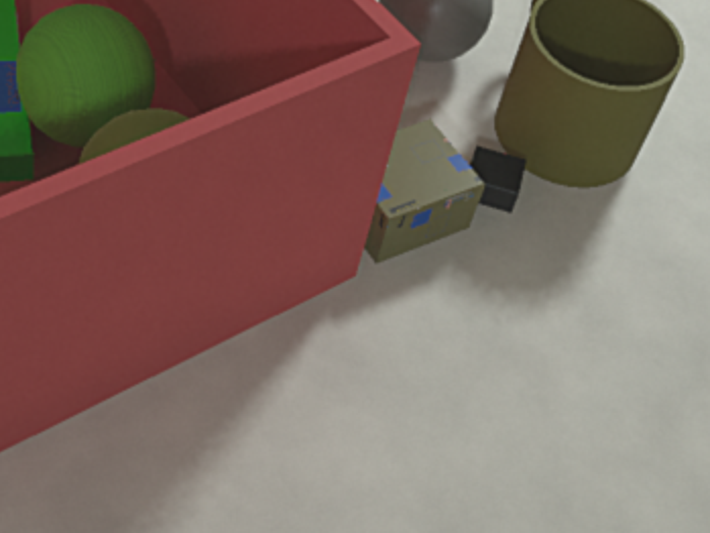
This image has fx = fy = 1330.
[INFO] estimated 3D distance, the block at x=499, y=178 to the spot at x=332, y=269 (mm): 122
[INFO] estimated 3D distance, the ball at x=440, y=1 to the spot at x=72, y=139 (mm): 233
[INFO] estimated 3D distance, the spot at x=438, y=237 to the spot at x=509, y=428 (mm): 120
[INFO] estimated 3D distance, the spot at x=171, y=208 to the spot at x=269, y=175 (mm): 52
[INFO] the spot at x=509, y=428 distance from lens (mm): 679
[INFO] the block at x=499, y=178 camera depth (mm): 760
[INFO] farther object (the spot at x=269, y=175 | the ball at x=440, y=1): ball at x=440, y=1
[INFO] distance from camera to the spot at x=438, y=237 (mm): 744
